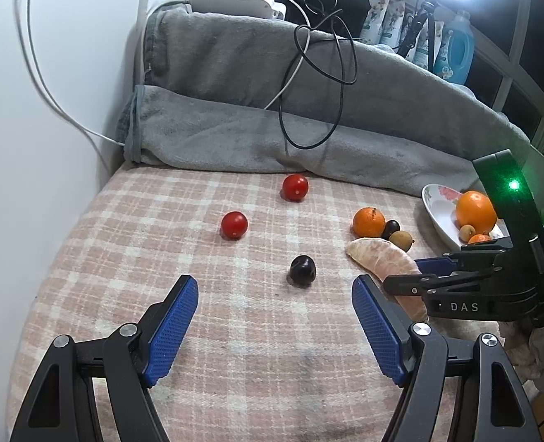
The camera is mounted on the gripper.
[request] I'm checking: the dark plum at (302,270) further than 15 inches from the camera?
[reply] Nope.
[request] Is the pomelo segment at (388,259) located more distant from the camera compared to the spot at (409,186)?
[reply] Nope.
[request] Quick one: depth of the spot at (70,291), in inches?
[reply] 6.1 inches.
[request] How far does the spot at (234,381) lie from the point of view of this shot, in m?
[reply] 0.142 meters.
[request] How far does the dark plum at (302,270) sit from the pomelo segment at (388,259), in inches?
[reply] 3.5 inches.
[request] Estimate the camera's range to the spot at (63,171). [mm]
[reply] 189 millimeters.
